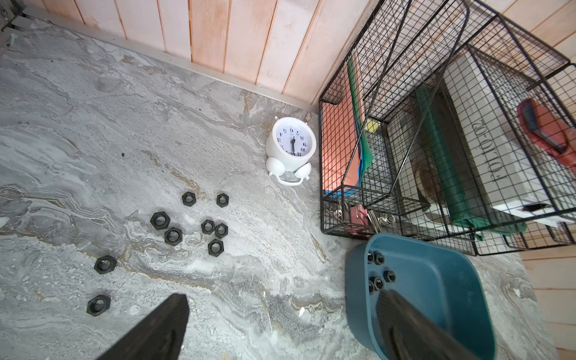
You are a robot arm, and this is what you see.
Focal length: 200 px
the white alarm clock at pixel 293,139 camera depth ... 37 cm
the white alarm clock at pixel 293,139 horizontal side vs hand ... right
